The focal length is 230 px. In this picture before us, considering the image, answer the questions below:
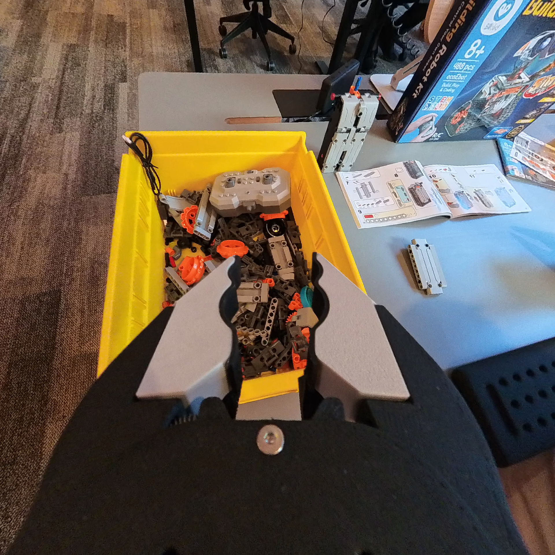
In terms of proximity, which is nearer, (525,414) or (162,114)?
(525,414)

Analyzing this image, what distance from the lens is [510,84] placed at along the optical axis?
0.414m

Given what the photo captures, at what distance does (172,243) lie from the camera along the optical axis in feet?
1.048

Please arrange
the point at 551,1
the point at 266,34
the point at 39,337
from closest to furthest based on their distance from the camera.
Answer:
the point at 551,1 < the point at 39,337 < the point at 266,34

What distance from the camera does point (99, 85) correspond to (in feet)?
5.081

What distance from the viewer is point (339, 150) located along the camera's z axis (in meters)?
0.387

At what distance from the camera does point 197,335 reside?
0.263ft

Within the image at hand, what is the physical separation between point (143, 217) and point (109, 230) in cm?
107.6

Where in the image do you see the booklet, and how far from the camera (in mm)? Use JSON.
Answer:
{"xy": [432, 192], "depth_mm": 405}

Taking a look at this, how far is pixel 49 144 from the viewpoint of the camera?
50.58 inches

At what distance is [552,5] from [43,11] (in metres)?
3.215

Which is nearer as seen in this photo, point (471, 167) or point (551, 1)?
point (551, 1)

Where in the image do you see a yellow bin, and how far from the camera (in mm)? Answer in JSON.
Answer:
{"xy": [132, 288], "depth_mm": 211}

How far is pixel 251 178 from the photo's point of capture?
0.970ft

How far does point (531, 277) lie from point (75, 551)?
0.560m

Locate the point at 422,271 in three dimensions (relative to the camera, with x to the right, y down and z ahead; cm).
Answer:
(21.3, -0.9, 34.3)

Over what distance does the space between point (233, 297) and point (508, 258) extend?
1.627 feet

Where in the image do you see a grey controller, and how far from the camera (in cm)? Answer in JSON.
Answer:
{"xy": [251, 190], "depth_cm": 29.0}

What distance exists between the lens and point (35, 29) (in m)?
1.726

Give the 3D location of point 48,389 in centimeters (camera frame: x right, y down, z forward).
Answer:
(-79.9, 39.1, 81.1)
